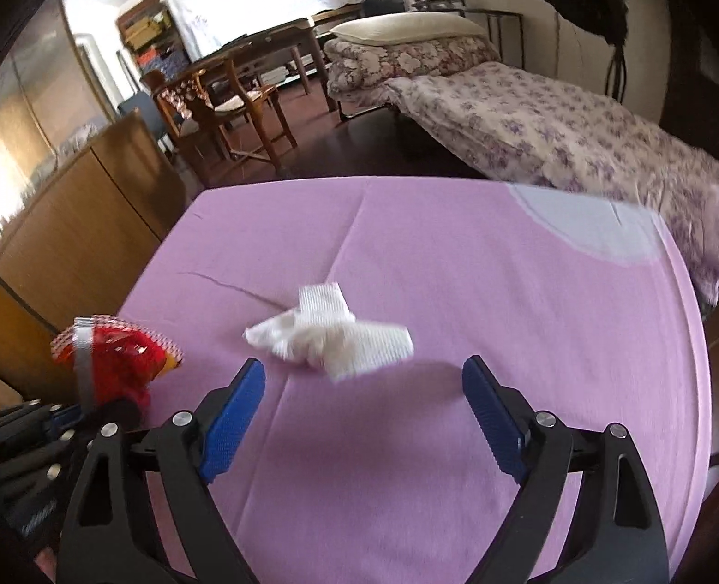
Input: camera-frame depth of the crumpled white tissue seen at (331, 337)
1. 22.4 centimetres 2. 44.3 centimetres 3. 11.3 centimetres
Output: 3
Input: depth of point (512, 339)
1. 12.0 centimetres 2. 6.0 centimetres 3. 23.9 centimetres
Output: 1
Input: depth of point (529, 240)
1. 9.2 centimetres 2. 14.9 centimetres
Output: 2
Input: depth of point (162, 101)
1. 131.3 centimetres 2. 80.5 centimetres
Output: 2
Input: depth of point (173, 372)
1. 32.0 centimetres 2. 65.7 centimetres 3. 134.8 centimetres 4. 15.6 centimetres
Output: 4
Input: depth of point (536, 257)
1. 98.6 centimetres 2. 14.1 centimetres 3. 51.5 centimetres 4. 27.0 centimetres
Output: 2
